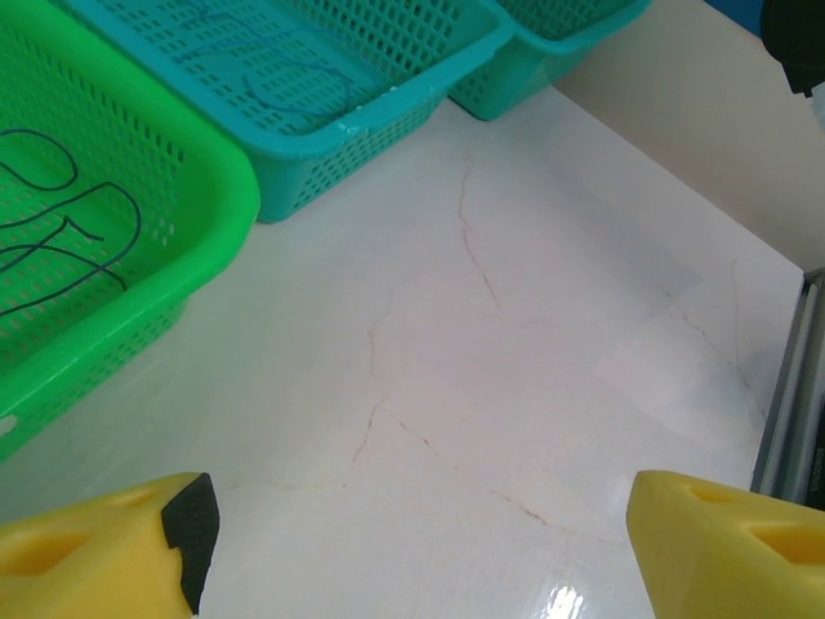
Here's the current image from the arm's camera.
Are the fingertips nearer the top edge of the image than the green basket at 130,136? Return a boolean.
False.
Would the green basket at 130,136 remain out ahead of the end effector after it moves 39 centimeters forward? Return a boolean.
False
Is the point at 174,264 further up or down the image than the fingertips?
The point at 174,264 is further up in the image.
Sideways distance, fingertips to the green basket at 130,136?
Looks like 0.147 meters left.
